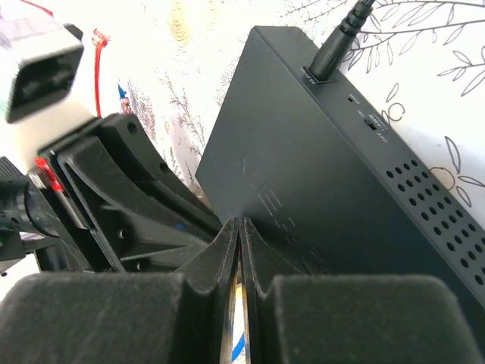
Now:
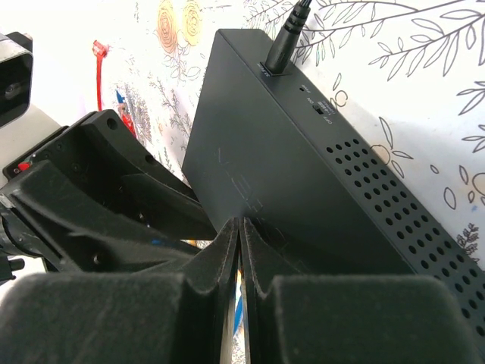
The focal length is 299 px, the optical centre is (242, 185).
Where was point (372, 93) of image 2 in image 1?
[438, 109]
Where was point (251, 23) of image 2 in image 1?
[285, 19]
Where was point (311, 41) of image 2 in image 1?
[362, 44]
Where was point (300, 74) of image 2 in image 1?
[345, 81]
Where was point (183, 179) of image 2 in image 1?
[192, 184]
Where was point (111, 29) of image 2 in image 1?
[114, 17]
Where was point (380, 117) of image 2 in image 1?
[446, 137]
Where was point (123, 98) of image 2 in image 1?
[125, 92]
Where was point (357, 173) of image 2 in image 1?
[421, 202]
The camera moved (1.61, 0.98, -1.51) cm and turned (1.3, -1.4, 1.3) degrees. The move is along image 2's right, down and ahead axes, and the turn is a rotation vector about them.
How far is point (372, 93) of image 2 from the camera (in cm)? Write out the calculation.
Same point in image 1: (438, 109)
Lens distortion: small
Corrected for the turn = (438, 109) rotated by (-1.3, 1.4, -1.3) degrees = (446, 110)
Disparity in x = 446 − 372 = 74 px
Pixels from centre = 446 − 242 = 204 px
Depth = (focal length × move right − pixels from centre × move ahead) ÷ disparity = (299 × 1.61 − 204 × (-1.51)) ÷ 74 = (481.39 − (-308.04)) ÷ 74 = 789.43 ÷ 74 = 10.7 cm
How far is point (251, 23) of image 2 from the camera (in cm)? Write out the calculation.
Same point in image 1: (285, 19)
Lens distortion: small
Corrected for the turn = (285, 19) rotated by (-1.3, 1.4, -1.3) degrees = (288, 26)
Disparity in x = 288 − 251 = 37 px
Pixels from centre = 288 − 242 = 46 px
Depth = (focal length × move right − pixels from centre × move ahead) ÷ disparity = (299 × 1.61 − 46 × (-1.51)) ÷ 37 = (481.39 − (-69.46)) ÷ 37 = 550.85 ÷ 37 = 14.9 cm
